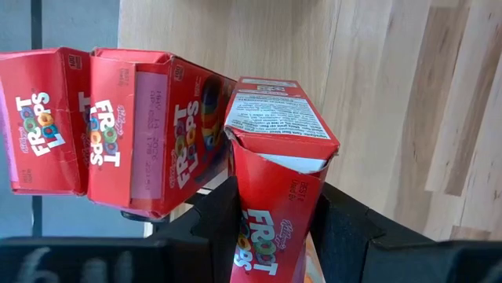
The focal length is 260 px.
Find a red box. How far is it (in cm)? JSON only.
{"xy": [44, 75], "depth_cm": 11.6}
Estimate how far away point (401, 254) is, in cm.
4.7
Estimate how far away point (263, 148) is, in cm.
7.8
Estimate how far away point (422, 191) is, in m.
0.34
